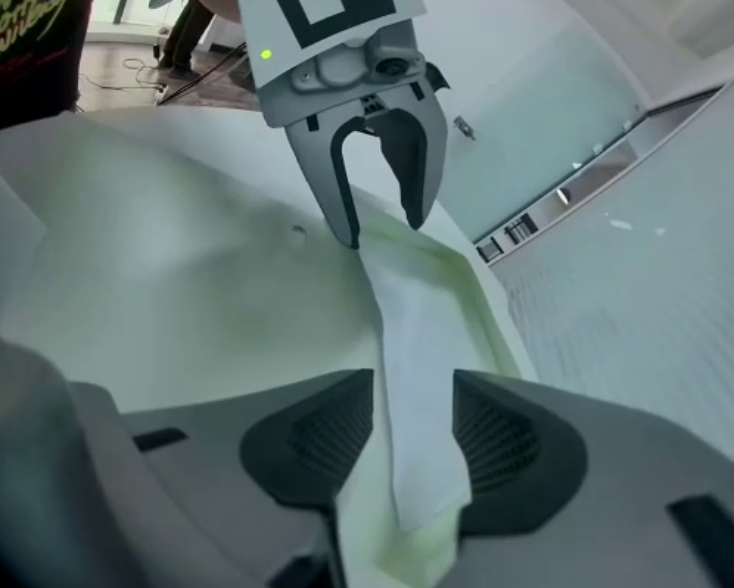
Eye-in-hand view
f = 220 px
**Question:** Say the depth of the spot at column 294, row 357. A rough figure will do.
**Answer:** About 15 cm.

**Question:** Of the spot at column 541, row 182 and the spot at column 423, row 408, which has the smaller depth?
**Answer:** It looks like the spot at column 423, row 408 is nearer.

**Question:** Depth estimate for the spot at column 376, row 347, please. A rough figure will do.
**Answer:** About 19 cm.

**Question:** In the actual world, the spot at column 235, row 230 is how far from the spot at column 294, row 357? A rough figure will do.
**Answer:** 10 cm or so.

**Question:** What distance is the spot at column 235, row 230 from the camera at? A rough figure will do.
**Answer:** Close to 16 cm.

**Question:** Find the depth of the spot at column 217, row 273. A rough figure will do.
**Answer:** Looks like 14 cm.

**Question:** Using depth, how far is the spot at column 376, row 347 from the spot at column 518, row 171? A rough figure will do.
**Answer:** About 154 cm.

**Question:** Measure the straight-line distance from the spot at column 423, row 408 to the spot at column 217, row 273. A rough figure will do.
**Answer:** Just about 19 cm.

